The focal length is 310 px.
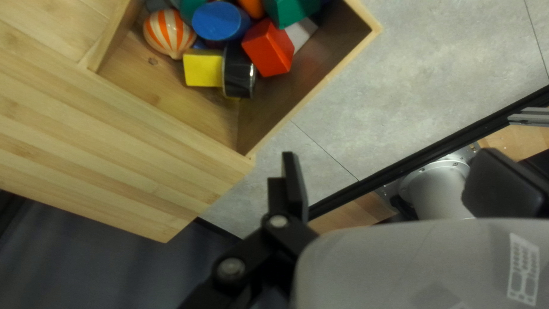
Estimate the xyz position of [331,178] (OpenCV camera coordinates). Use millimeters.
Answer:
(109, 40, 566)

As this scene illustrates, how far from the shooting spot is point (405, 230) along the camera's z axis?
81mm

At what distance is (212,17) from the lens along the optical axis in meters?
0.266

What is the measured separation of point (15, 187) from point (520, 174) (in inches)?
15.78

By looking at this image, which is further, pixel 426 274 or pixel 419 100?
pixel 419 100

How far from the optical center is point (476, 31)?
1.234 ft

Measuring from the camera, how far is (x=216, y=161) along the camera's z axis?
30.0cm

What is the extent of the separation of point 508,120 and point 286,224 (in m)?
0.489

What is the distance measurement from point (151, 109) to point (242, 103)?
14.0 cm

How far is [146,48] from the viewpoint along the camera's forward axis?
317mm

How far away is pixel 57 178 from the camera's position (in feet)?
1.013

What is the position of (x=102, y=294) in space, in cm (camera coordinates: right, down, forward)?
(-28.9, 23.3, 52.2)

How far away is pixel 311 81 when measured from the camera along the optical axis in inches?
10.35

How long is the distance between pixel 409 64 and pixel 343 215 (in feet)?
1.156

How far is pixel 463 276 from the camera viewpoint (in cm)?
6.8

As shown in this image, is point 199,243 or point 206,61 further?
point 199,243

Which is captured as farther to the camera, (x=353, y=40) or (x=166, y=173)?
(x=166, y=173)

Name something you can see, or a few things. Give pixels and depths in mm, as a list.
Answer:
- blue cylinder (220, 21): 268 mm
- striped ball (169, 33): 298 mm
- yellow block (203, 67): 310 mm
- drawer (306, 65): 286 mm
- red block (267, 48): 271 mm
